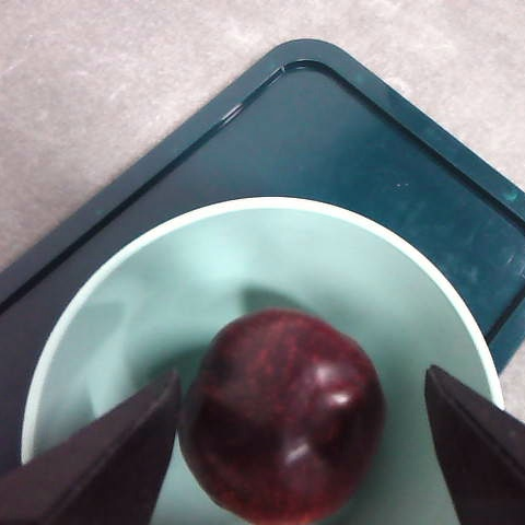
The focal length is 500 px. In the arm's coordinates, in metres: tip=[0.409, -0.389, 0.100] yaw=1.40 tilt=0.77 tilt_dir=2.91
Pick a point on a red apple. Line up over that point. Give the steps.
Red apple: at (282, 416)
Going straight down, the gripper lands at: (307, 386)
Gap right in the picture ≈ -0.006 m
Gap up in the picture ≈ -0.007 m
Picture right, in the arm's axes = (cos(yaw), sin(yaw)) = (cos(1.40), sin(1.40)) = (0.170, 0.985)
Picture up, in the arm's axes = (-sin(yaw), cos(yaw)) = (-0.985, 0.170)
Move = gap right × picture right + gap up × picture up = -0.006 × (0.170, 0.985) + (-0.007) × (-0.985, 0.170) = (0.006, -0.007) m
Target = tip + move = (0.409, -0.389) + (0.006, -0.007) = (0.415, -0.396) m
Distance to move = √(0.006² + (-0.007)²) = 0.009 m
Lined up already (within 0.02 m)? 0.009 < 0.02, so yes
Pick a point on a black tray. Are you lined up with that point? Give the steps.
Black tray: at (310, 126)
Going straight down, the gripper lands at: (307, 386)
Gap right in the picture ≈ 0.005 m
Gap up in the picture ≈ 0.124 m
Picture right, in the arm's axes = (cos(yaw), sin(yaw)) = (cos(1.40), sin(1.40)) = (0.170, 0.985)
Picture up, in the arm's axes = (-sin(yaw), cos(yaw)) = (-0.985, 0.170)
Move = gap right × picture right + gap up × picture up = 0.005 × (0.170, 0.985) + 0.124 × (-0.985, 0.170) = (-0.121, 0.026) m
Target = tip + move = (0.409, -0.389) + (-0.121, 0.026) = (0.288, -0.363) m
Distance to move = √((-0.121)² + 0.026²) = 0.124 m
Lined up (within 0.02 m)? 0.124 ≥ 0.02, so no
